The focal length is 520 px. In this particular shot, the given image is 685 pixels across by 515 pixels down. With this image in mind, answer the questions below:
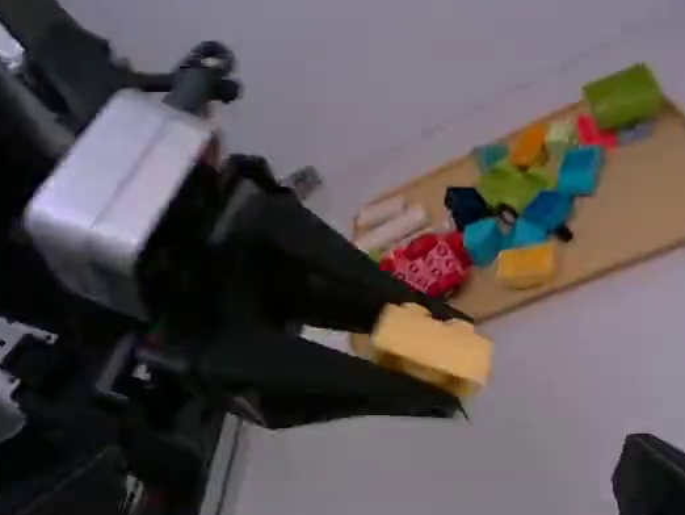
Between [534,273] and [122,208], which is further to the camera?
[534,273]

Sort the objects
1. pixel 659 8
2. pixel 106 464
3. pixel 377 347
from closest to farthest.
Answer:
pixel 106 464
pixel 377 347
pixel 659 8

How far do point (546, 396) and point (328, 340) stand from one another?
0.807ft

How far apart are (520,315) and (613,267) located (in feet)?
0.28

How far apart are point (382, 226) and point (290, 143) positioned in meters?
0.26

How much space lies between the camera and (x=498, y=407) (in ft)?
1.28

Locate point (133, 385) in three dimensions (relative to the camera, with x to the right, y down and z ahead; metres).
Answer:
(-0.062, 0.038, 0.154)

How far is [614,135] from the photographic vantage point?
52.2 centimetres

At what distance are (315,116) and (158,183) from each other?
27.53 inches

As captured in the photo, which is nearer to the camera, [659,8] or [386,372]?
[386,372]

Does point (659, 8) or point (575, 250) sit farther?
point (659, 8)

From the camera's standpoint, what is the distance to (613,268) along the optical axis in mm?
417

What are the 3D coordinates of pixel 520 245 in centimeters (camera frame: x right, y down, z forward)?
(16.3, -1.1, 46.5)

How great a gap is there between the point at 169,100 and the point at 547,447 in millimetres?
336

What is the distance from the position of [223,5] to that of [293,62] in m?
0.11

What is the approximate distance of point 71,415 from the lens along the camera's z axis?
378 mm

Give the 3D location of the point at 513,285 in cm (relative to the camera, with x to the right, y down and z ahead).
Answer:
(15.3, 2.5, 45.0)

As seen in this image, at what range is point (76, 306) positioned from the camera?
18.2cm

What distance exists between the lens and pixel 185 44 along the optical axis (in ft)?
2.38

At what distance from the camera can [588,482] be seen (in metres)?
0.32

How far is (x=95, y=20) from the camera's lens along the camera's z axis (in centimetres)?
71.7

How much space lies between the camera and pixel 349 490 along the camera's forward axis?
41.3 centimetres

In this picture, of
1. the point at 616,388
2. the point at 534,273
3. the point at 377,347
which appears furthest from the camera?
the point at 534,273
